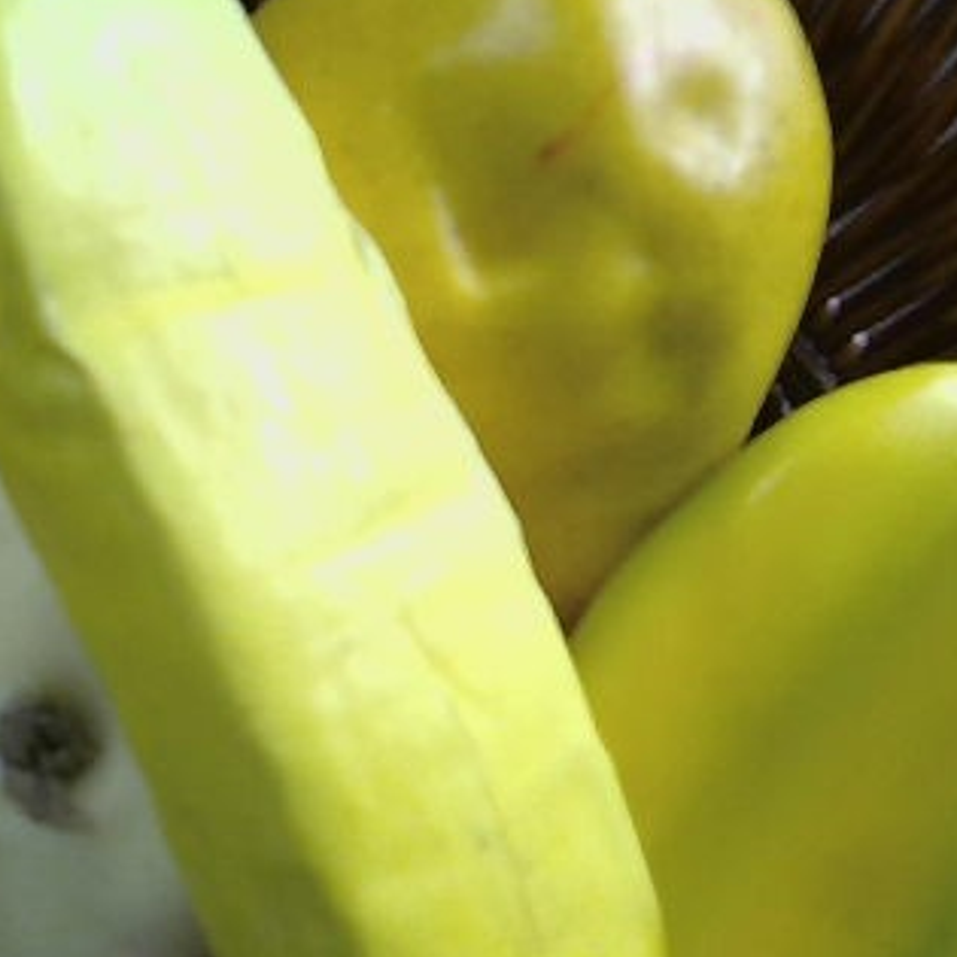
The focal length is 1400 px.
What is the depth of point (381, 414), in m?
0.113
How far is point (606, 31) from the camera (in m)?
0.130
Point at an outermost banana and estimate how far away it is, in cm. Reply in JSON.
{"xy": [262, 505], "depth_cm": 10.6}
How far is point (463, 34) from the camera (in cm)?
13.2
